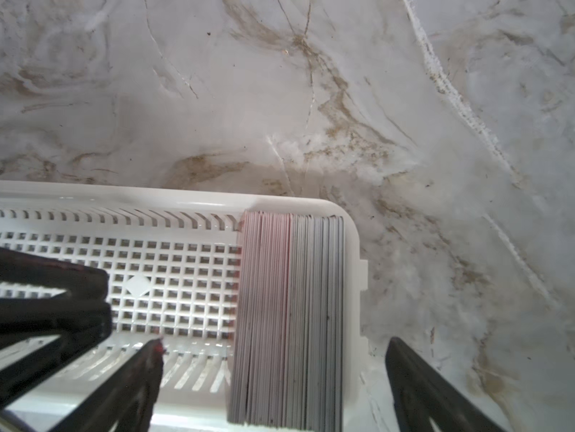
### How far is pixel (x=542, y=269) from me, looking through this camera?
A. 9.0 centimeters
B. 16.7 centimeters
B

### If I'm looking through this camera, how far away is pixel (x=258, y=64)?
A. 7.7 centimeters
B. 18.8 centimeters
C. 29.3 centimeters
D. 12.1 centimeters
B

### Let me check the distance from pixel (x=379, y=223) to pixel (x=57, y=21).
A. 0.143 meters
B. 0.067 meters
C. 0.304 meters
C

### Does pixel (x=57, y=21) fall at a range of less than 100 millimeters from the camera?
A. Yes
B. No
B

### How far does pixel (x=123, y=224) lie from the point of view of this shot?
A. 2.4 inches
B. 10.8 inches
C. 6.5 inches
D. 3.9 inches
C

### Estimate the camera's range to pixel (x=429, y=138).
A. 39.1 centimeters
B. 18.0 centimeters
B

